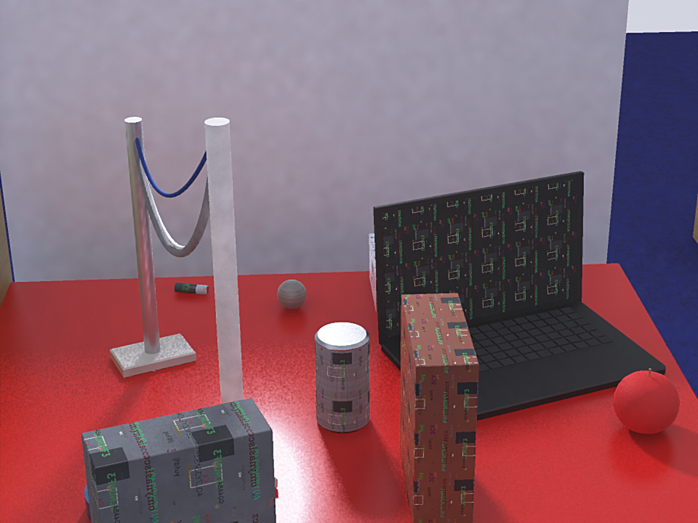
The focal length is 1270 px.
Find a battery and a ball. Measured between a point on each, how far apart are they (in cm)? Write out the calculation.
Battery: at (191, 288), depth ≈ 189.0 cm
Ball: at (291, 294), depth ≈ 182.4 cm
Difference across the image ≈ 15.2 cm
Depth difference = 189.0 − 182.4 = 6.6 cm
Total distance = √(difference across the image² + depth difference²) = √(15.2² + 6.6²) = 16.6 cm
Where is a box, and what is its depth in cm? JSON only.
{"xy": [438, 408], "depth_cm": 129.9}
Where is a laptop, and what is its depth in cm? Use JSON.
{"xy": [506, 288], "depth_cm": 178.1}
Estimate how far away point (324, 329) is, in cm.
153.4
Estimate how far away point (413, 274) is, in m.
1.715
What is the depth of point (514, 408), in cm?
158.7
